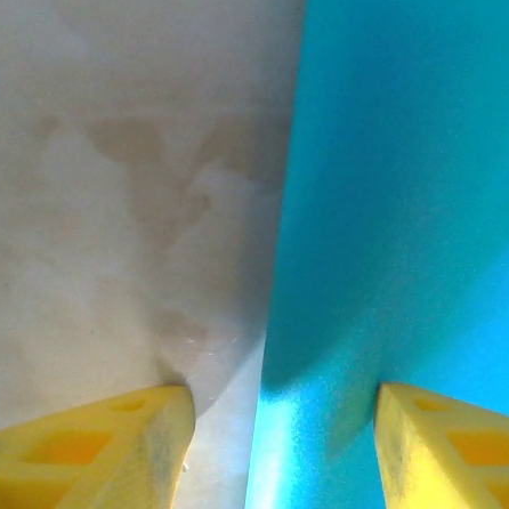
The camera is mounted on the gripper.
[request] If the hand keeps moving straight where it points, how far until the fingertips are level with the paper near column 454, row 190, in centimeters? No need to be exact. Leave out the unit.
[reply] 1
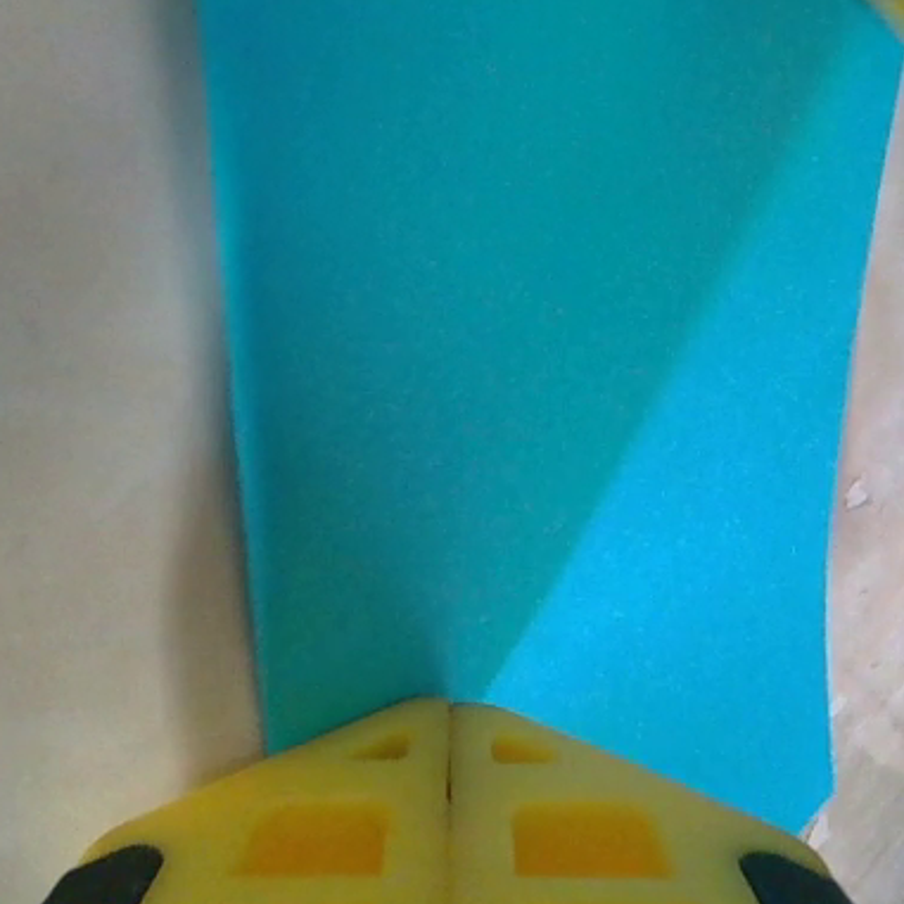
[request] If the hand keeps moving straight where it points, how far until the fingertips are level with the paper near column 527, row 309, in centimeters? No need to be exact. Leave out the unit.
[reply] 1
